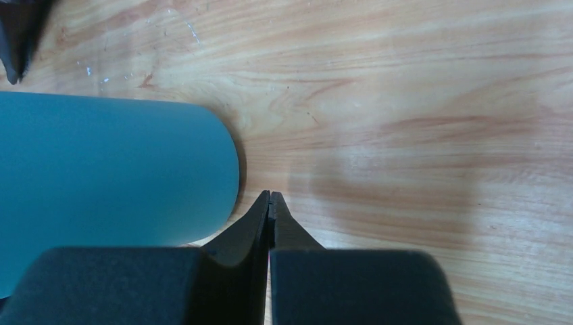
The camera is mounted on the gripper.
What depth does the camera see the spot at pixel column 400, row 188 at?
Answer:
0.142 metres.
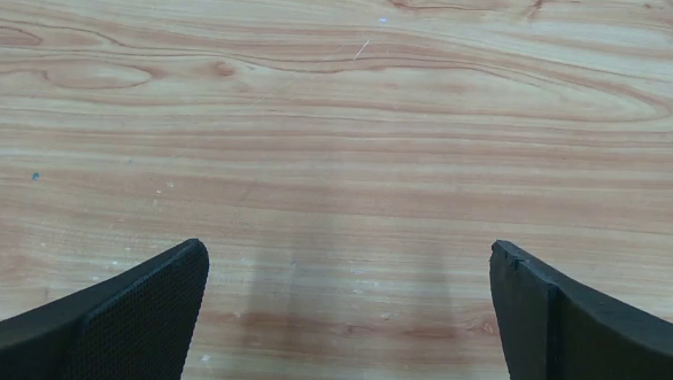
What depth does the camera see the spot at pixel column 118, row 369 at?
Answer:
0.100 metres.
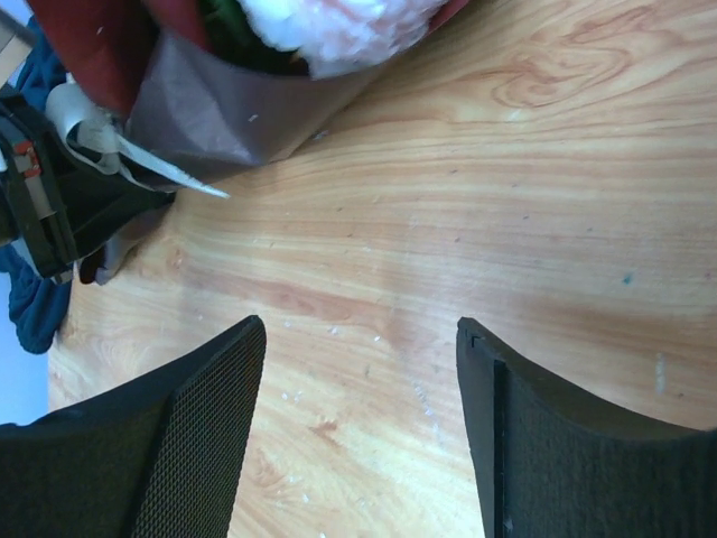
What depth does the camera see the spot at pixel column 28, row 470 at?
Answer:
0.051 metres.
